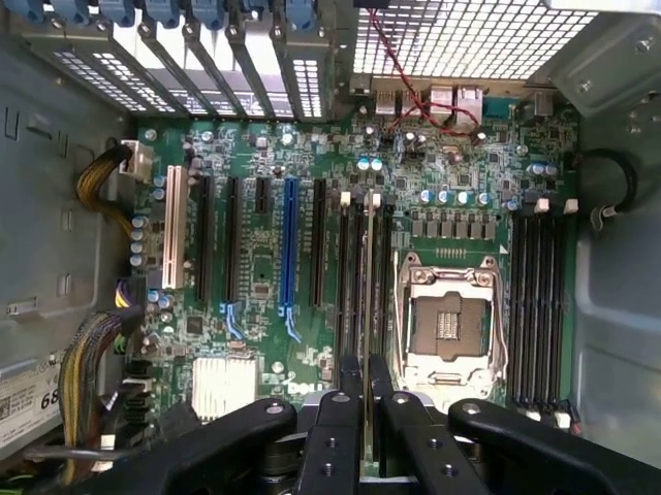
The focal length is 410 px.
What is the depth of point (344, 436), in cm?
8.9
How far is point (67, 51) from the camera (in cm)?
19.7
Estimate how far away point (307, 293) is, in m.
0.29
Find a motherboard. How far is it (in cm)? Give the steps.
Location: (294, 246)
Endpoints: (132, 267), (571, 249)
Size in pixels = sqrt((571 - 132)^2 + (267 - 249)^2) = 439 px
Physical size ≈ 31.7 cm
Distance from the camera = focal length * physical size / size in pixels = 410 * 31.7 / 439 = 29.6 cm
